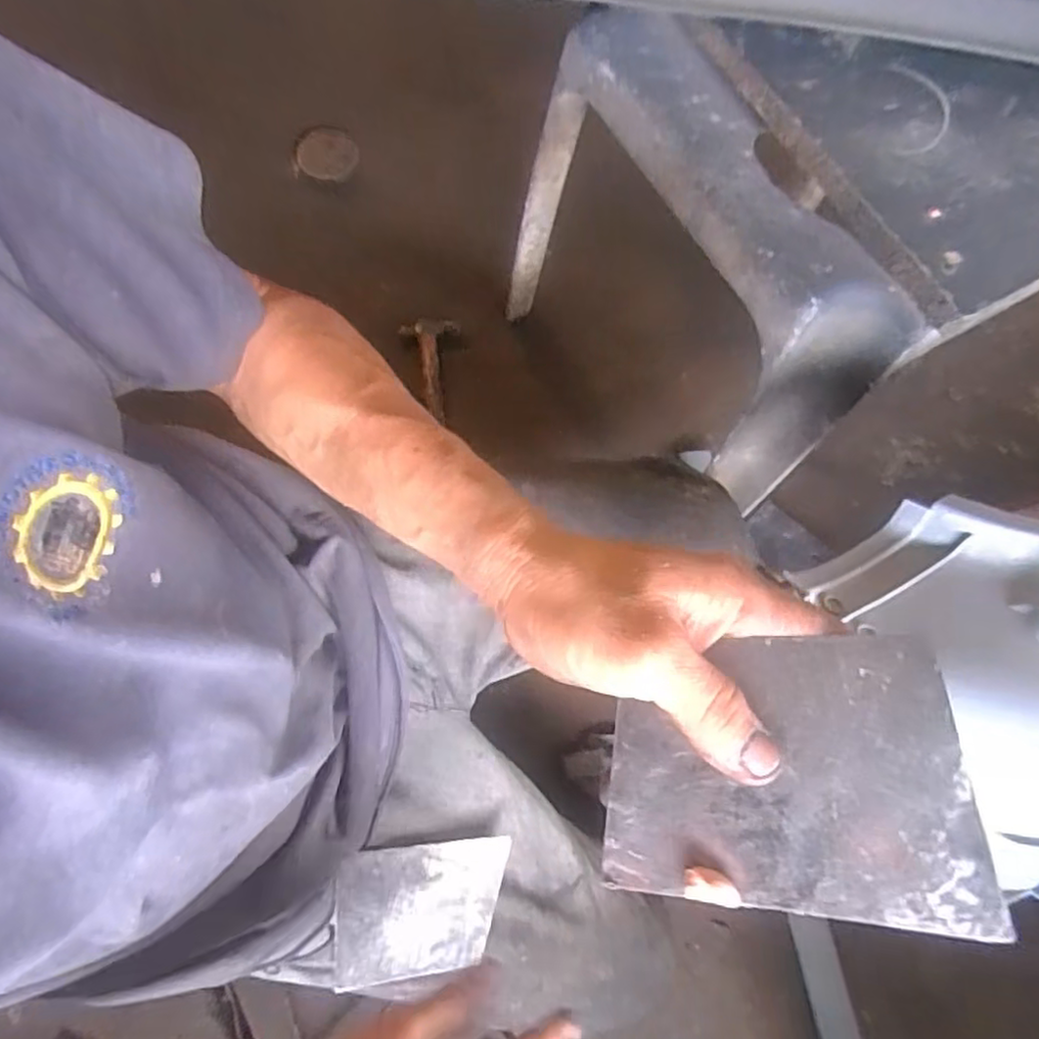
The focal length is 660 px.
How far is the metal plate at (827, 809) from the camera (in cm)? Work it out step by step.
Endpoints: (602, 848), (990, 848)
Actual size ≈ 13.1 cm
Apparent size = 990 − 602 = 388 px
Distance from the camera = focal length × actual size ÷ apparent size = 660 × 13.1 ÷ 388 = 22.3 cm
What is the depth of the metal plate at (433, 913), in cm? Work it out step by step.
Endpoints: (334, 911), (495, 911)
Actual size ≈ 10.8 cm
Apparent size = 495 − 334 = 161 px
Distance from the camera = focal length × actual size ÷ apparent size = 660 × 10.8 ÷ 161 = 44.3 cm
